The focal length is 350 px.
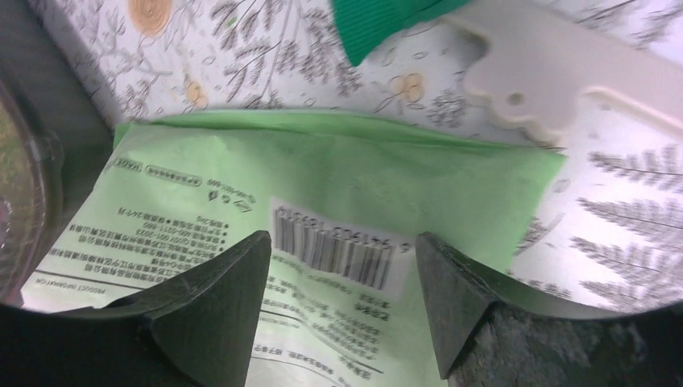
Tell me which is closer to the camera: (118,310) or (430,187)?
(118,310)

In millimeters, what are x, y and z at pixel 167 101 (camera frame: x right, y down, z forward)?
(-121, -66, 236)

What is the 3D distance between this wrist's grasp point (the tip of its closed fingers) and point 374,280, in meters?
0.027

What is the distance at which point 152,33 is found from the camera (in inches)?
9.02

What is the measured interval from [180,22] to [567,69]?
21.8 centimetres

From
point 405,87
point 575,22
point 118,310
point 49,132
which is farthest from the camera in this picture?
point 49,132

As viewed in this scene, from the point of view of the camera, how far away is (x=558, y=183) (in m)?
0.151

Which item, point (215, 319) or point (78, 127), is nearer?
point (215, 319)

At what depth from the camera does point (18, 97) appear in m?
0.201

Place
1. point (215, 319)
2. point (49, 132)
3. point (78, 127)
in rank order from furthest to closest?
point (78, 127), point (49, 132), point (215, 319)

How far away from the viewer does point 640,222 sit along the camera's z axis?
142 mm

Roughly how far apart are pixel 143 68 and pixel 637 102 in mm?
279

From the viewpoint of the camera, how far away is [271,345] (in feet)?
0.594

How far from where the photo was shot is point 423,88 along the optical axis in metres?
0.167

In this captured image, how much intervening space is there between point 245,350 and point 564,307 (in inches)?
3.68

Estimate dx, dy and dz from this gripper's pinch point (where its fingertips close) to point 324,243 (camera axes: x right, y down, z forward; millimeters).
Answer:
(-9, 4, 16)

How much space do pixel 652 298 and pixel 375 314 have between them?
0.384 feet

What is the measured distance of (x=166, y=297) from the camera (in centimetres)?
7.9

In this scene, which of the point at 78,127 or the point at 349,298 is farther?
the point at 78,127

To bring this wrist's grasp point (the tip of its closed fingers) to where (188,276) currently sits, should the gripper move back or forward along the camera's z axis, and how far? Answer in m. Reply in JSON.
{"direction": "back", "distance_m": 0.054}

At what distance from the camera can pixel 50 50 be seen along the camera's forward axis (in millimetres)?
254

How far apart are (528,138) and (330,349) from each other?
0.135 meters

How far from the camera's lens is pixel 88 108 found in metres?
0.250

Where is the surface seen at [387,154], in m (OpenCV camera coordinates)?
(0.020, -0.021, 0.169)

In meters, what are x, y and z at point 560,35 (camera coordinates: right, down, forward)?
(0.088, -0.066, 0.140)

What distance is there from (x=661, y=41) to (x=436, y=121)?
0.283ft

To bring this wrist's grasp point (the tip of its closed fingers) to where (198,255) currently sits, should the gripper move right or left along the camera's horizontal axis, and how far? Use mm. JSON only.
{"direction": "left", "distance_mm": 75}
